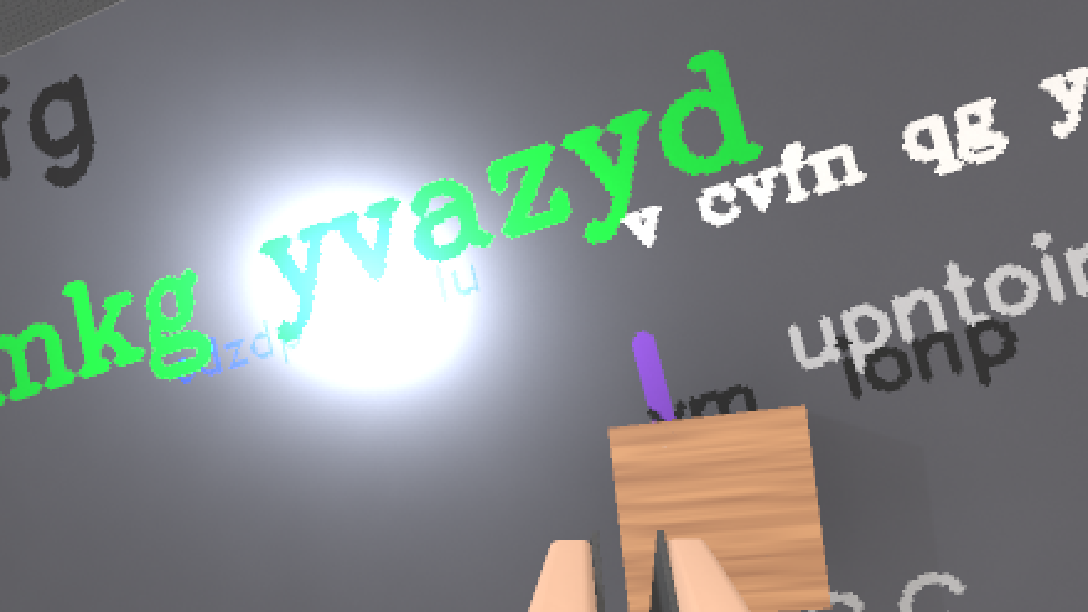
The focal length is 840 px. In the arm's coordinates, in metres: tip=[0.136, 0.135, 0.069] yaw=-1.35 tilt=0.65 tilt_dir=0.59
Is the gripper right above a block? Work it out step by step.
Block: pixel (724, 504)
Spot straight below the gripper: (673, 529)
Gap right in the image ~ 0.009 m
Gap up in the image ~ 0.005 m
Image right, in the arm's axes = (cos(yaw), sin(yaw)) = (cos(-1.35), sin(-1.35)) = (0.219, -0.976)
Image up, in the arm's axes = (-sin(yaw), cos(yaw)) = (0.976, 0.219)
Move = gap right * image right + gap up * image up = 0.009 * (0.219, -0.976) + 0.005 * (0.976, 0.219) = (0.007, -0.008) m
Target = tip + move = (0.136, 0.135) + (0.007, -0.008) = (0.143, 0.127) m
Length of the move = sqrt(0.007**2 + (-0.008)**2) = 0.011 m
Lined up (within 0.02 m)? 0.011 < 0.02, so yes
